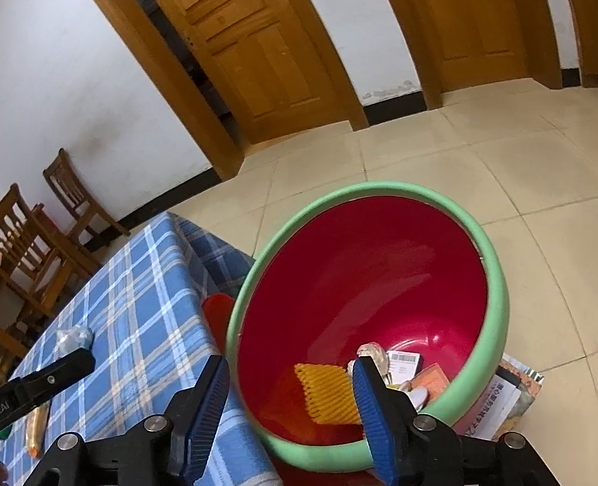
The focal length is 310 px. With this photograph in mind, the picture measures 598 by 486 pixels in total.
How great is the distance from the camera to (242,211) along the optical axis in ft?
5.21

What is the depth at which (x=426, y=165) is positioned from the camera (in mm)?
1197

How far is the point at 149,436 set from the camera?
62mm

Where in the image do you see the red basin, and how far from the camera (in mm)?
[498,286], 162 mm

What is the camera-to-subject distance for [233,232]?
4.848 ft

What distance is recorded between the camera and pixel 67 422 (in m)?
0.23

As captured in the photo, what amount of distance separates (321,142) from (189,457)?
182.1 centimetres

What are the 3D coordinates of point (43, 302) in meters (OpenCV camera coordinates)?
(-1.263, 0.247, 1.139)

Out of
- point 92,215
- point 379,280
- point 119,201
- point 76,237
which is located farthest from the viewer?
point 119,201

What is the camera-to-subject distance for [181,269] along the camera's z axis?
322mm

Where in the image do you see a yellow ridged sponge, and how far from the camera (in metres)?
[329, 392], 0.310 metres

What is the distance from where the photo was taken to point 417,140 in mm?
1361

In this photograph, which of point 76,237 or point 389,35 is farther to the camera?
point 76,237

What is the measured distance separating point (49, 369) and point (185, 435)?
142mm

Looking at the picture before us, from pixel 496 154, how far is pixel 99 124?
2.26 meters

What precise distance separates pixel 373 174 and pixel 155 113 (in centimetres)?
134.8

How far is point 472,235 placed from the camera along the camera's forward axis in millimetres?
198

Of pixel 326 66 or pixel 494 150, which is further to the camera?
pixel 326 66

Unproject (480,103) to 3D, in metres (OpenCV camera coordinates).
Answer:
(0.996, -0.809, 1.397)
